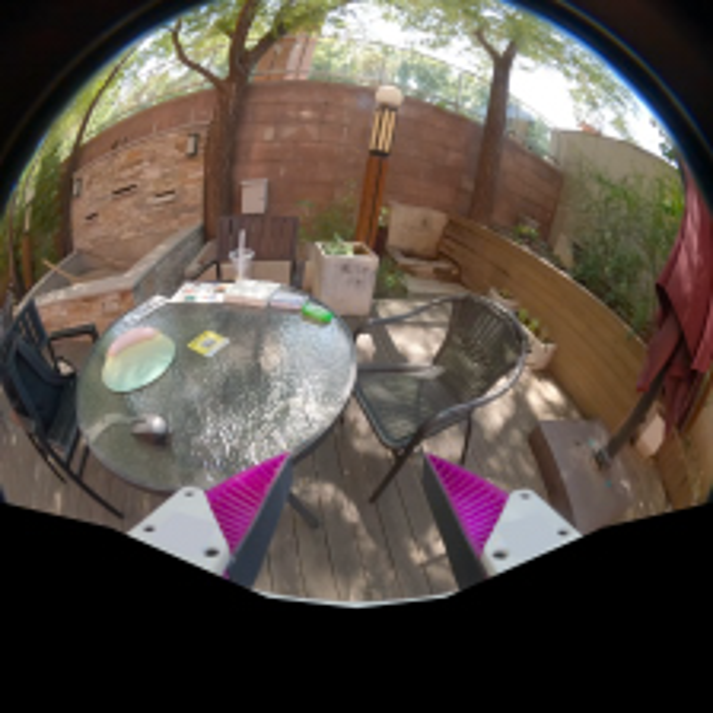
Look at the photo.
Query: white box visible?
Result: yes
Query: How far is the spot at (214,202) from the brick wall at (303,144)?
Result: 1.32 m
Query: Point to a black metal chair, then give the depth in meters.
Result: (456,358), 1.14 m
